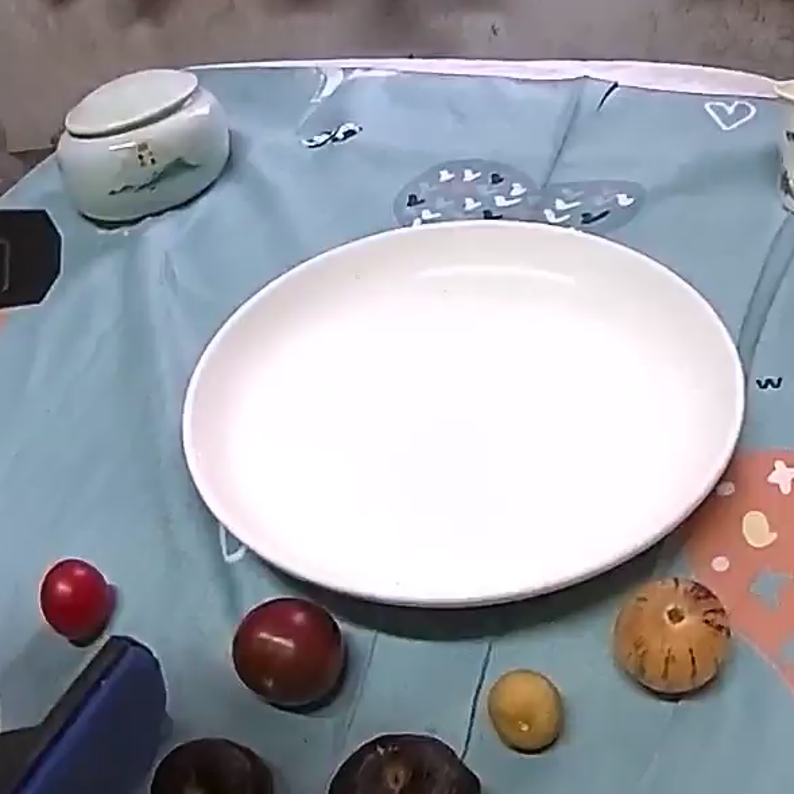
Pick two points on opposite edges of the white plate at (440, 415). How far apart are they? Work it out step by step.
Actual size: about 25.0 cm
Edges: (184, 425), (743, 403)
Size in the image = sqrt((743 - 184)^2 + (425 - 403)^2) = 559 px
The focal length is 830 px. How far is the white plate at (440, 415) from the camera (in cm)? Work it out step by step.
Distance = focal length * actual size / size in the image = 830 * 25.0 / 559 = 37.1 cm
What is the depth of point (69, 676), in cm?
29.1
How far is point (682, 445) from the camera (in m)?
0.358
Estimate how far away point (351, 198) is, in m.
0.563
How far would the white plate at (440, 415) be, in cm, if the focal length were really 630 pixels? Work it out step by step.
Distance = focal length * actual size / size in the image = 630 * 25.0 / 559 = 28.2 cm
